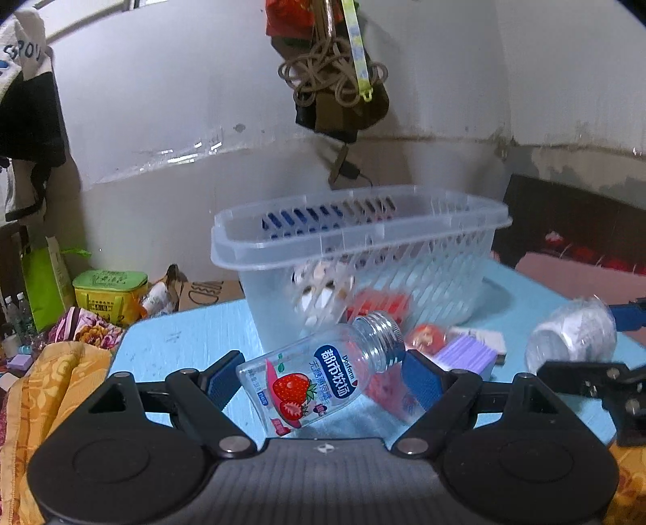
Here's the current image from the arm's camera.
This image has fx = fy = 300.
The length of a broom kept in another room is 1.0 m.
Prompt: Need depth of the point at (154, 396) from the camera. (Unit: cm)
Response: 8.4

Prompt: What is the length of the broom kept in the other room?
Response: 1.0 m

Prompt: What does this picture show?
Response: It shows a black gripper holding a clear bottle in front of a plastic basket on a light blue table in a cluttered room.

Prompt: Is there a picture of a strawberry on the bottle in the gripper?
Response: Yes, there is.

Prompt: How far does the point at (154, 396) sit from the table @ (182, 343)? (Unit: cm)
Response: 25.2

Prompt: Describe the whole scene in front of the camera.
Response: A black gripper holds a clear plastic bottle with a strawberry design above a light blue table, in front of a clear perforated basket holding several items. Various bags, boxes and patterned fabrics are on the left, and a second gripper holding a clear container is at the right edge. Behind them is a worn, pale wall with cords and other things hanging on it.

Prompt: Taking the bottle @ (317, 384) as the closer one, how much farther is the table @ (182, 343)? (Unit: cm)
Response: 18.8

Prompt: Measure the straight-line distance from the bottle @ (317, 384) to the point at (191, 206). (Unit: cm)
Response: 95.2

